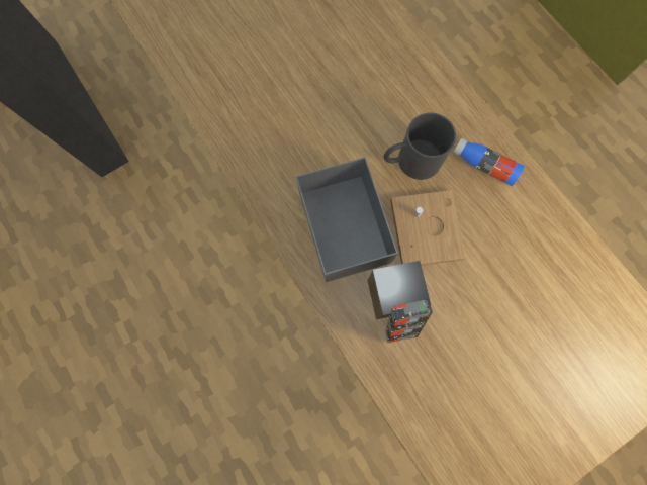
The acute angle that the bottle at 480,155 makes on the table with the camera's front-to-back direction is 55°.
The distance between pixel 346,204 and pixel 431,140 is 21 cm.
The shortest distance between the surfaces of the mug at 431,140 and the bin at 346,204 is 4 cm.
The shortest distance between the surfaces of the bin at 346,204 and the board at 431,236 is 2 cm.
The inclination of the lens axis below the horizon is 77°.
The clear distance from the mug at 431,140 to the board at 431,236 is 3 cm.
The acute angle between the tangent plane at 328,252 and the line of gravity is 90°.
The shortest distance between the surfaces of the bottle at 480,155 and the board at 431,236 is 6 cm.
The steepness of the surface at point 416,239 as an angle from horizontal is 1°.
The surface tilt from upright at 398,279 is 90°.
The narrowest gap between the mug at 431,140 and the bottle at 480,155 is 2 cm.
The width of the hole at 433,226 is 4 cm.
